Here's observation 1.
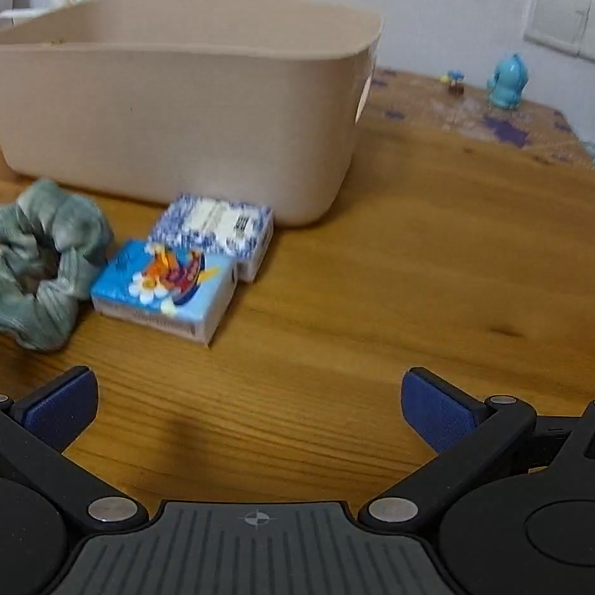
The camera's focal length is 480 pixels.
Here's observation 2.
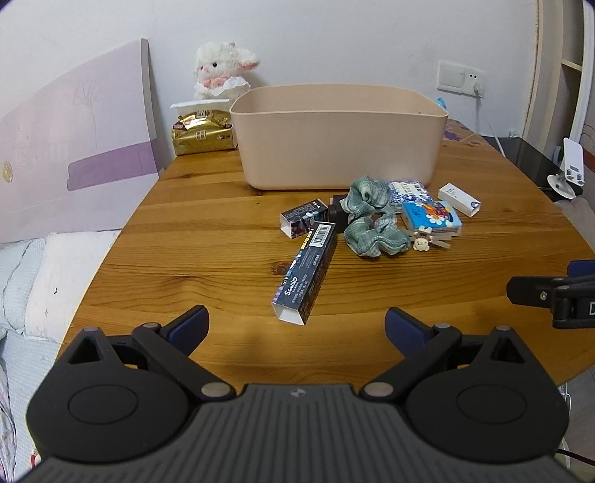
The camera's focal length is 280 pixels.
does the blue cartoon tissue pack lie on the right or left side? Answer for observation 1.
left
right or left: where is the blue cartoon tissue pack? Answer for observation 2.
right
